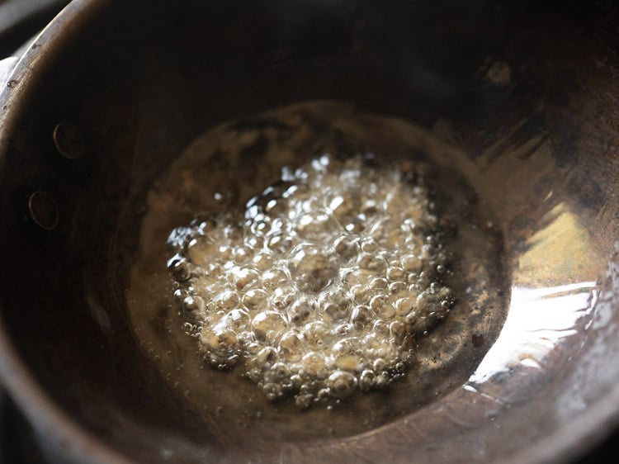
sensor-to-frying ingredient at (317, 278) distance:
27.9 centimeters
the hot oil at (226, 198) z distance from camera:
29.8 centimeters
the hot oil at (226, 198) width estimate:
11.9 centimeters
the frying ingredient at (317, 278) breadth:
8.3 centimeters
